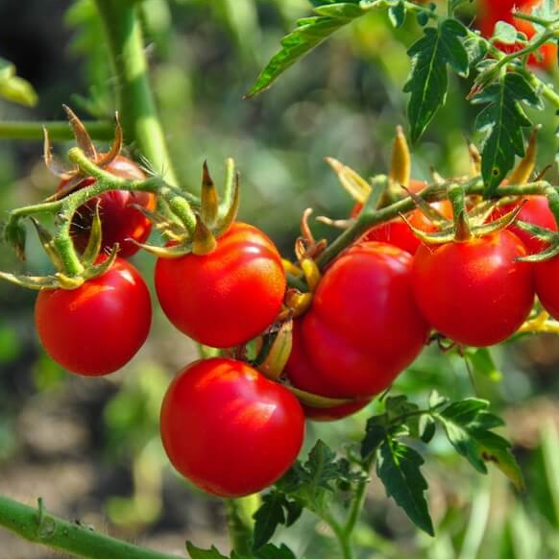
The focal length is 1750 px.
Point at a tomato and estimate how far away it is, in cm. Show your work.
Pixel: (357, 328)
Endpoints: (317, 418), (396, 247)
Size in pixels = √((396 - 317)² + (418 - 247)²) = 188 px
Actual size ≈ 5.3 cm
Distance = focal length × actual size / size in pixels = 1750 × 5.3 / 188 = 49.3 cm
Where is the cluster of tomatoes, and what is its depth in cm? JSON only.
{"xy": [328, 328], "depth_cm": 49.2}
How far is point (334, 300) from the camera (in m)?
0.491
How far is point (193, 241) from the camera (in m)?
0.476
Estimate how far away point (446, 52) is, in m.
0.470
